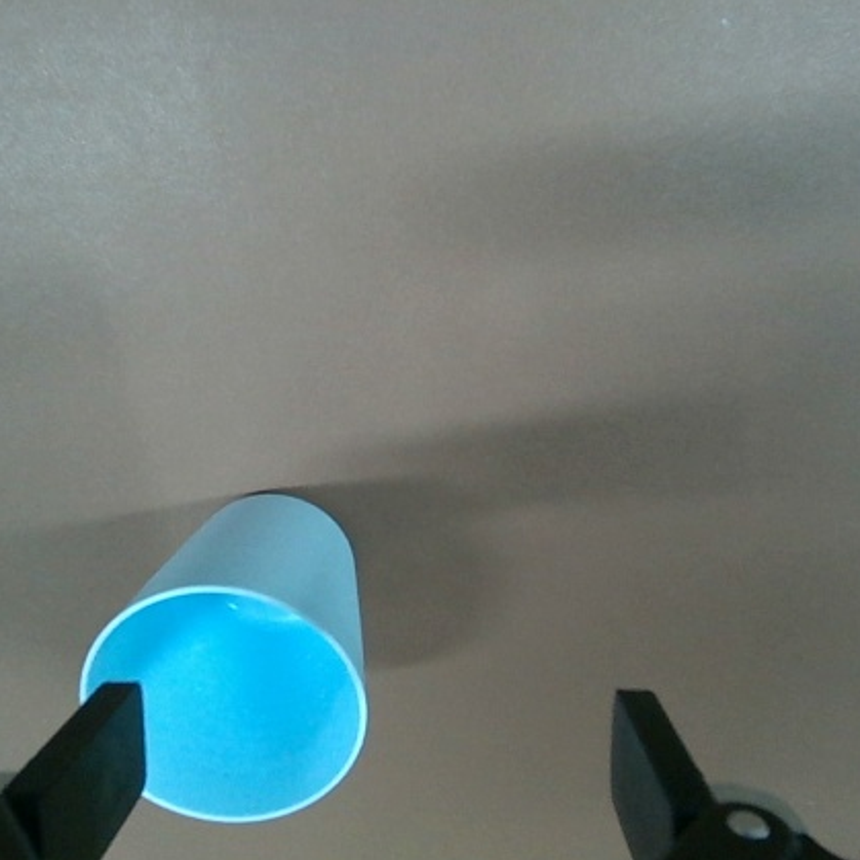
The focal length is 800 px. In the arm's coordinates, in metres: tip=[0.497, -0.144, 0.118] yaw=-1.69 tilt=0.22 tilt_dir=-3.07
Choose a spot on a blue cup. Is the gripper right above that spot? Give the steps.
Blue cup: at (226, 700)
Spot straight below the gripper: (384, 501)
Gap right in the picture ≈ -0.054 m
Gap up in the picture ≈ -0.054 m
Picture right, in the arm's axes = (cos(yaw), sin(yaw)) = (cos(-1.69), sin(-1.69)) = (-0.119, -0.993)
Picture up, in the arm's axes = (-sin(yaw), cos(yaw)) = (0.993, -0.119)
Move = gap right × picture right + gap up × picture up = -0.054 × (-0.119, -0.993) + (-0.054) × (0.993, -0.119) = (-0.047, 0.060) m
Target = tip + move = (0.497, -0.144) + (-0.047, 0.060) = (0.450, -0.084) m
Length of the move = √((-0.047)² + 0.060²) = 0.076 m
Lined up (within 0.02 m)? 0.076 ≥ 0.02, so no
